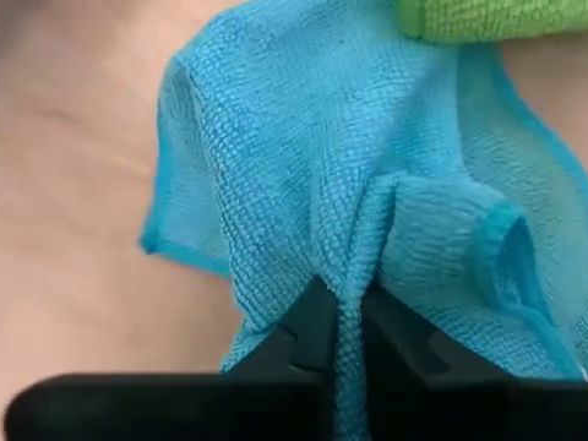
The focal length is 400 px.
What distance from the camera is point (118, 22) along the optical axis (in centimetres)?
13.6

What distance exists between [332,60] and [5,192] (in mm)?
121

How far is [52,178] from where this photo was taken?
0.457ft

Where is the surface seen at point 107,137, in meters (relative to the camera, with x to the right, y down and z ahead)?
(-0.063, -0.028, 0.136)

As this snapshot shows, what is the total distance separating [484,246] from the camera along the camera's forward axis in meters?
0.08

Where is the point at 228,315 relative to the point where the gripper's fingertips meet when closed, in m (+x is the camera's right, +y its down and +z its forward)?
(-0.036, 0.012, 0.021)

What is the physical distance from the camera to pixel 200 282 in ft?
0.43

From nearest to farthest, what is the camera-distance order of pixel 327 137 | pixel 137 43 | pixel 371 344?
pixel 371 344 < pixel 327 137 < pixel 137 43

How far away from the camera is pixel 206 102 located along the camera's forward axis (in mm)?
101

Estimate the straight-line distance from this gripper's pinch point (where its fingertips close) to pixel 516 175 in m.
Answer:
0.06

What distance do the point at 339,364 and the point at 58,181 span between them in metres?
0.12

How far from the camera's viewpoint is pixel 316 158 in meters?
0.10

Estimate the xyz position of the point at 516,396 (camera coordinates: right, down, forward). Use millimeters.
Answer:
(21, 16, 36)

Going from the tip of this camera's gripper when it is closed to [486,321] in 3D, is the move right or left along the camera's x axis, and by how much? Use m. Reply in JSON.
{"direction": "right", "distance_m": 0.033}

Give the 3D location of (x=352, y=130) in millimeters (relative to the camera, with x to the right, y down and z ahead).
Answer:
(15, -23, 100)

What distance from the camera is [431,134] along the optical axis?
0.11 metres

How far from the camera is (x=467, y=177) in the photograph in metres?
0.10

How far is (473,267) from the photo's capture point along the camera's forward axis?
8.6cm

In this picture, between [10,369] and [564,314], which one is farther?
[10,369]

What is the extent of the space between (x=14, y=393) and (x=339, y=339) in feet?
0.41

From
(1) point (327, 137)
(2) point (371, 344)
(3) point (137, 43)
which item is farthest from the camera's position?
(3) point (137, 43)

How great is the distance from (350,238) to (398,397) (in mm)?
37

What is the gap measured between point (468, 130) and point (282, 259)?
6.9 cm

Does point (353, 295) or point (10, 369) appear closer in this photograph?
point (353, 295)

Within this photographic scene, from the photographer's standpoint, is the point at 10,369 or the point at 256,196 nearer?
the point at 256,196

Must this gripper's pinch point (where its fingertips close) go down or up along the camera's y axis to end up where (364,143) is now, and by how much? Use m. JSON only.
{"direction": "up", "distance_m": 0.038}
